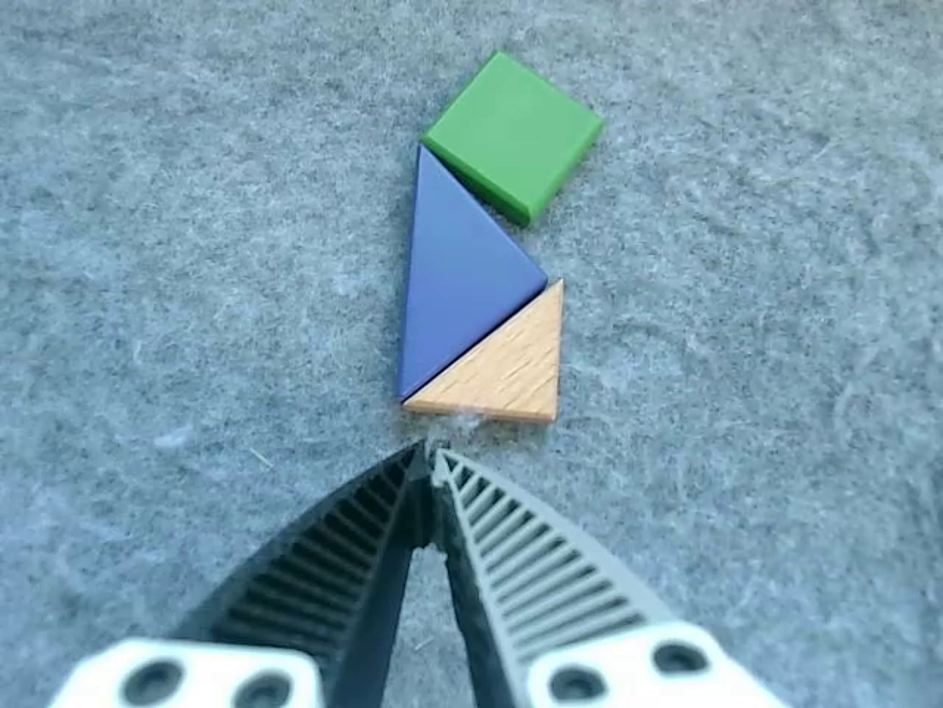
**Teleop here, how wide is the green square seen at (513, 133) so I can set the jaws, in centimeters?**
around 3.4 cm

